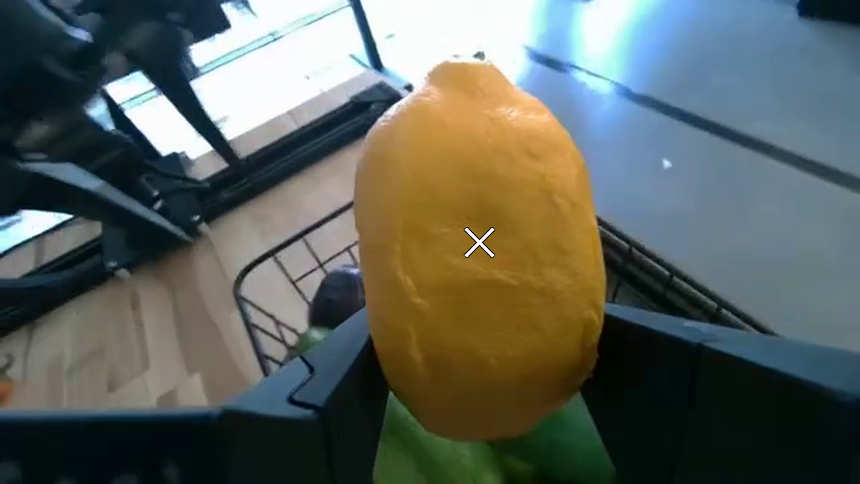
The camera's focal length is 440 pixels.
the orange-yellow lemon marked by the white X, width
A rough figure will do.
2 inches
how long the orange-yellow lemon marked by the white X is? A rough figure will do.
3 inches
